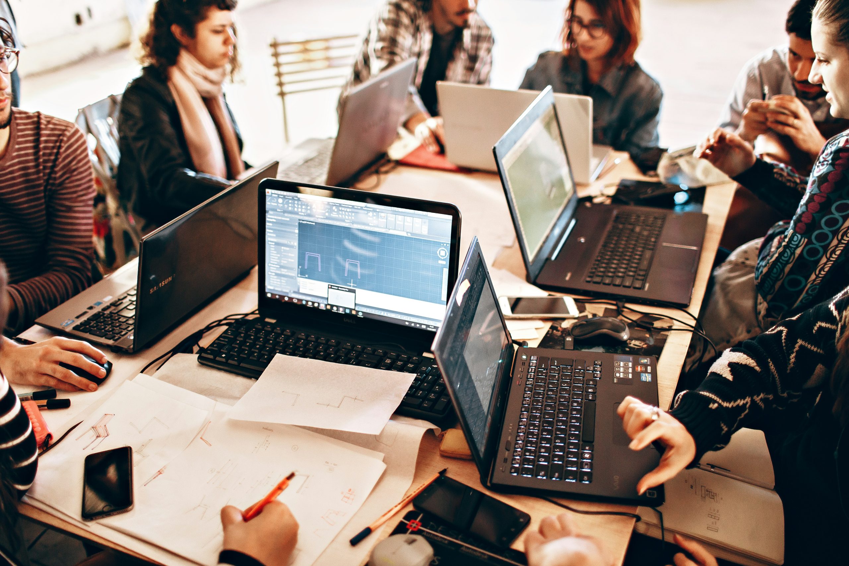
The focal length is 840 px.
### Looking at the dell laptop located at (348, 286), how wide is it? (in m) Roughly is fine.
0.3 metres

### Which one is more distant from the lens: the silver laptop located at (497, 117) or the black smartphone located at (472, 511)?
the silver laptop

### longest dimension the silver laptop located at (497, 117)
(in m) Roughly is fine.
0.4 metres

### How far apart, point to point, are the black wired keyboard located at (278, 339) and the beige scarf located at (205, 117)? (in m) Roughly is fine.
1.0 metres

### Could you estimate how far the beige scarf is from the camera? (in m) Roughly is fine.
2.2 metres

### how big is the black wired keyboard located at (278, 339) lengthwise
(in m) Roughly is fine.
0.4 metres

